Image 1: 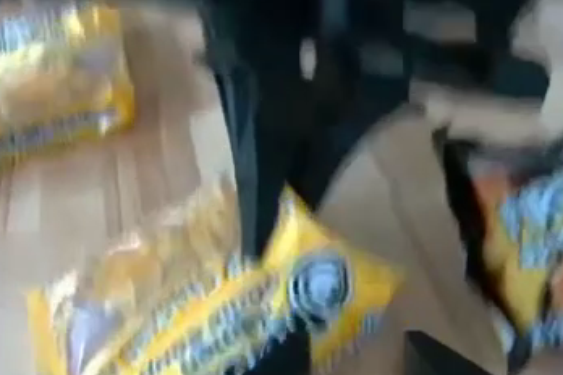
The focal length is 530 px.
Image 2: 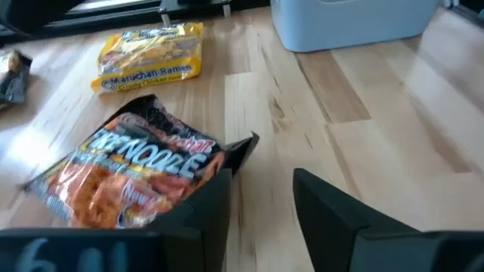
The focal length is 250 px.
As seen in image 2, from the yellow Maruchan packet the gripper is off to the right.
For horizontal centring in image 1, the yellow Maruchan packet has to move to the right.
